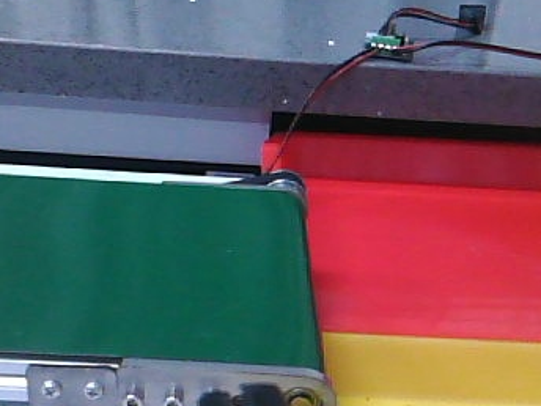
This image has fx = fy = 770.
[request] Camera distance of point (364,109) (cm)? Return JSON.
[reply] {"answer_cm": 56.2}
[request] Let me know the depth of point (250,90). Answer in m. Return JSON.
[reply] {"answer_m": 0.555}
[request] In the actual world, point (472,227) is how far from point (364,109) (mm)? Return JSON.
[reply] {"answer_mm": 112}
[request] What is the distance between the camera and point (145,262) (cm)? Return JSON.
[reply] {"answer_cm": 34.4}
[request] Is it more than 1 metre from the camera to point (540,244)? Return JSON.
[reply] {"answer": false}
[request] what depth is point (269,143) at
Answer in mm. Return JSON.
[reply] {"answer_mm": 573}
